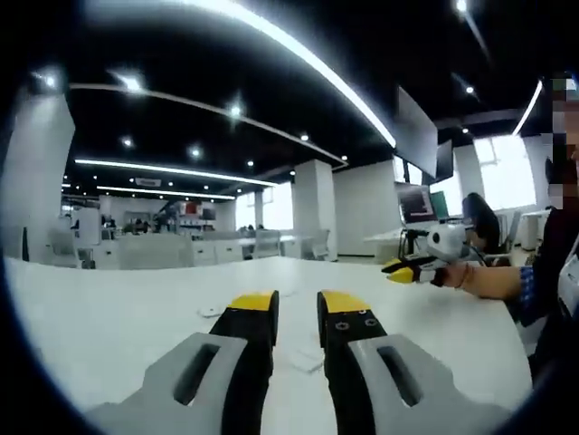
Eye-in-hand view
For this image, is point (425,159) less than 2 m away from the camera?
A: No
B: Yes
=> B
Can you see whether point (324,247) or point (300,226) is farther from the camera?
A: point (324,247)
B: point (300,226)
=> B
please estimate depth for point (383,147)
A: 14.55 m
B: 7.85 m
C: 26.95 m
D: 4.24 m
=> D
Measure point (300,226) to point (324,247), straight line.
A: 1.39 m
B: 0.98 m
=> A
